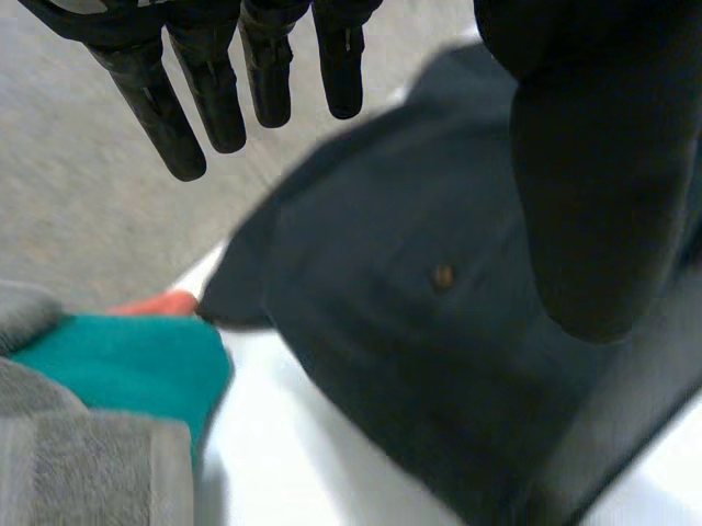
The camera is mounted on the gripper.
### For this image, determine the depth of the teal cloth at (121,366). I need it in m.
0.275

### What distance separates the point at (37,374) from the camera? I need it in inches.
9.5

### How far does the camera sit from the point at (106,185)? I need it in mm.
592

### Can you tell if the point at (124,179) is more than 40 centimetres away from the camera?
Yes.

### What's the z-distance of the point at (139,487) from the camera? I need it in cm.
19.2

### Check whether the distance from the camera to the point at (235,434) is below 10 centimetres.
No.

